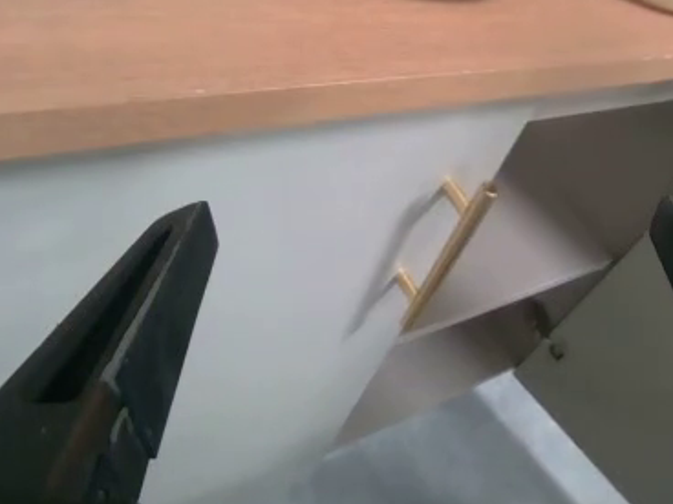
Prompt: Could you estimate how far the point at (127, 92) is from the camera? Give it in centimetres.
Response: ~18 centimetres.

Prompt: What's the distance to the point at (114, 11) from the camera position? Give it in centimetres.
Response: ~21 centimetres.

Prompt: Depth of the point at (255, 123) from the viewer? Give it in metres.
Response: ~0.21 metres.

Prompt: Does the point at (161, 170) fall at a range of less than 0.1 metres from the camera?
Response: No.

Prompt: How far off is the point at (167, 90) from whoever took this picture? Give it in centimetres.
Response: ~19 centimetres.

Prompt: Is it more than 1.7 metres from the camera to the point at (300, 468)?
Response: No.

